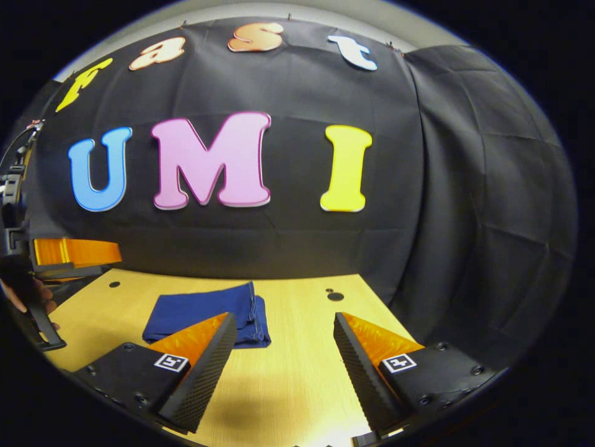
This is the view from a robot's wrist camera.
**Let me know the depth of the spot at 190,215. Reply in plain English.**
The depth of the spot at 190,215 is 530mm.

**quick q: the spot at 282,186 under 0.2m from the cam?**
nope

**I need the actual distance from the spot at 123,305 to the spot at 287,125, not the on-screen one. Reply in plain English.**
The straight-line distance between the spot at 123,305 and the spot at 287,125 is 819mm.

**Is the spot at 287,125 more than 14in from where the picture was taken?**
yep

